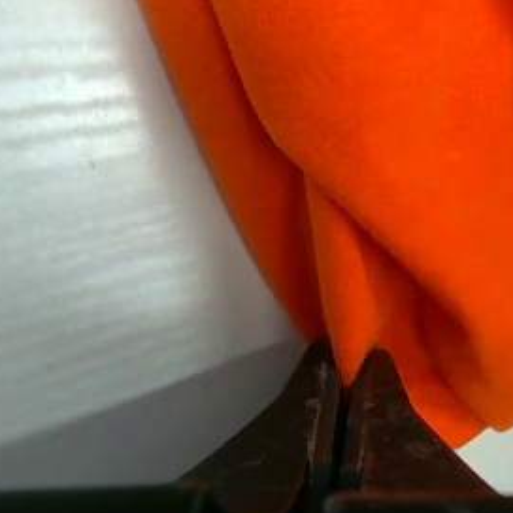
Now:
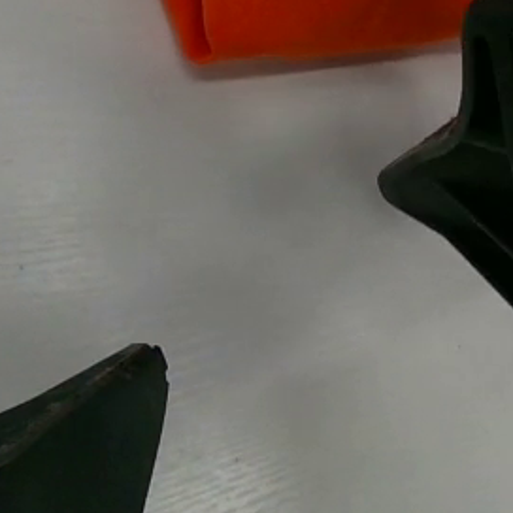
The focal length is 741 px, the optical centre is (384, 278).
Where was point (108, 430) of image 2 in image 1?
on the gripper
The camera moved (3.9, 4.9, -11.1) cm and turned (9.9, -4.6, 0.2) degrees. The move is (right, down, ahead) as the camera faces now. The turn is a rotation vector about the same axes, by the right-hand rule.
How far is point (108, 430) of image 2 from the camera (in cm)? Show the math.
Match in image 1: it moves with the camera, so can't triangulate
Depth by eye ≈ 12.0 cm
